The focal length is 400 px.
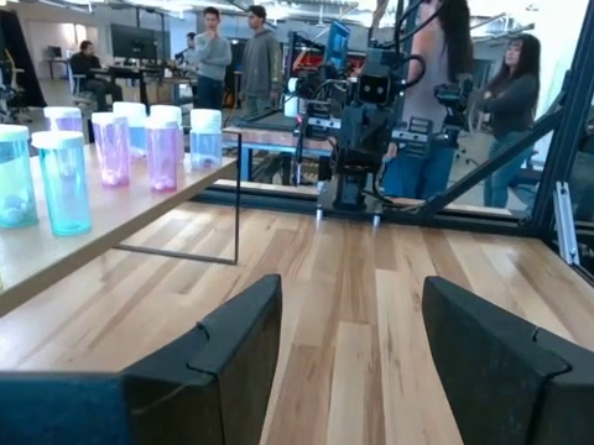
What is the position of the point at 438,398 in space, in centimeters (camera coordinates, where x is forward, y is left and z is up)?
(33.7, -12.3, -15.3)

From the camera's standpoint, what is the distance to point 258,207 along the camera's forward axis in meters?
0.78

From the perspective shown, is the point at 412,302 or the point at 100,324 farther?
the point at 412,302

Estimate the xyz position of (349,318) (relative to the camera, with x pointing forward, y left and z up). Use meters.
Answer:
(0.445, -0.060, -0.107)

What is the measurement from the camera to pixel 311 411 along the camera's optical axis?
322 millimetres

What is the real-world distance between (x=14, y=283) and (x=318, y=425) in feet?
0.74

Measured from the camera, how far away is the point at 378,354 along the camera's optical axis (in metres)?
0.39

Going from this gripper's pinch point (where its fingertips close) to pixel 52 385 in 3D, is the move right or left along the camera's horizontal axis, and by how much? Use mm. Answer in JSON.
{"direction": "left", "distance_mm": 39}

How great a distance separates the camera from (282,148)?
1.76 meters

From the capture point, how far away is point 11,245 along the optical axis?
0.808 feet

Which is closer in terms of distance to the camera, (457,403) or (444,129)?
(457,403)

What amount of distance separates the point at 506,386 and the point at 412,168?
0.70 metres

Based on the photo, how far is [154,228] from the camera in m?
0.66

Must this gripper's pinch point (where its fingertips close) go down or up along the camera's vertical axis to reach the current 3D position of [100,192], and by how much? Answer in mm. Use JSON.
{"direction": "up", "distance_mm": 46}

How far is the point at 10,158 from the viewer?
25.6 cm

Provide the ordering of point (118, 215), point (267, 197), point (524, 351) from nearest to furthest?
1. point (524, 351)
2. point (118, 215)
3. point (267, 197)

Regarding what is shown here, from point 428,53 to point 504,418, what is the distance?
62.9cm

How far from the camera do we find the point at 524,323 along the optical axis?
0.07 meters

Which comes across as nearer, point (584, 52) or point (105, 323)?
point (105, 323)

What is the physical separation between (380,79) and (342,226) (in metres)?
0.26

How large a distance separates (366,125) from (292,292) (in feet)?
0.97

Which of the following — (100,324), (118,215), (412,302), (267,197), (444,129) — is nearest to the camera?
(118,215)

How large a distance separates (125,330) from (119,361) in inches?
1.84

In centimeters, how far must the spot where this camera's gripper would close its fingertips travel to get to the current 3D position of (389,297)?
40.3

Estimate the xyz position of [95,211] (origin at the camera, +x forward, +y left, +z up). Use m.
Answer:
(0.307, 0.149, 0.008)

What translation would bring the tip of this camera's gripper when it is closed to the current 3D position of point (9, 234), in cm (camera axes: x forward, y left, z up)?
(15.1, 19.6, 1.3)

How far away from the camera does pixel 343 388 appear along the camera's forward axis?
1.135 ft
